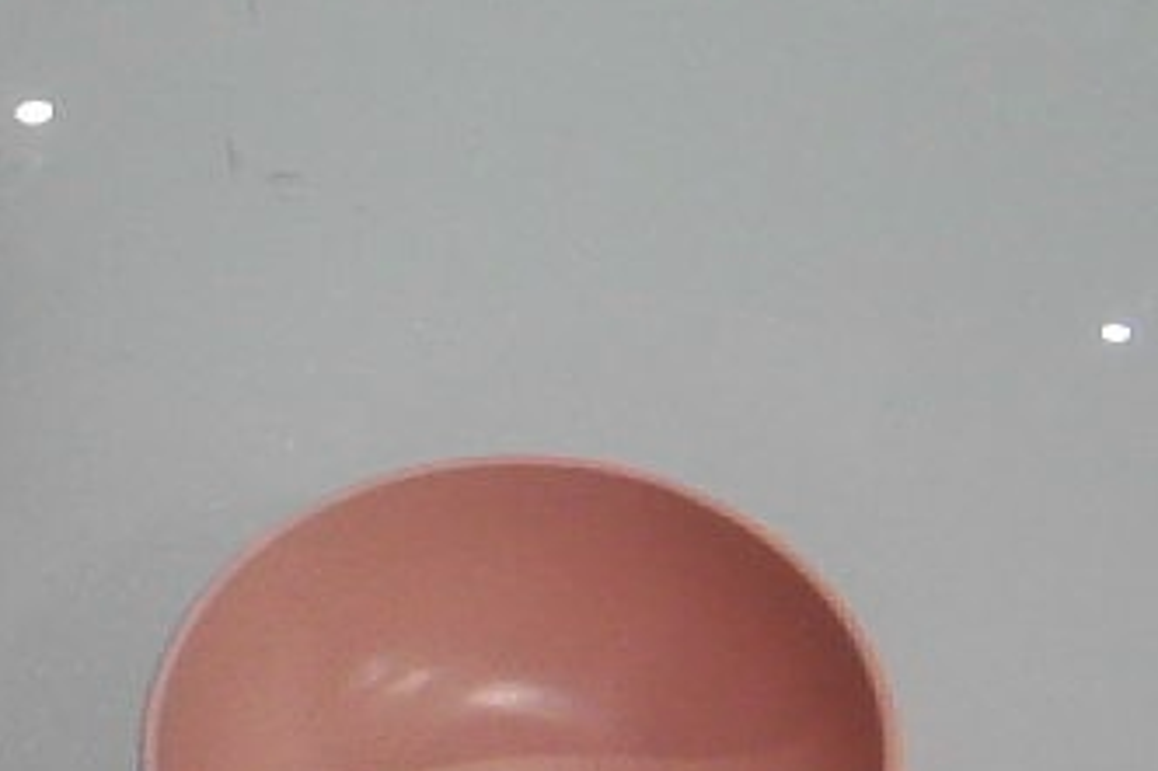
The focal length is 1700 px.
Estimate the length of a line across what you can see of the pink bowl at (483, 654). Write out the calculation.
Real size ≈ 14.9 cm
Edge pixels: (148, 721), (879, 686)
Apparent size = √((879 − 148)² + (721 − 686)²) = 732 px
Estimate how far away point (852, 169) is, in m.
0.542
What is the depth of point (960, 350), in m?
0.480
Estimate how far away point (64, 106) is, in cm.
57.4
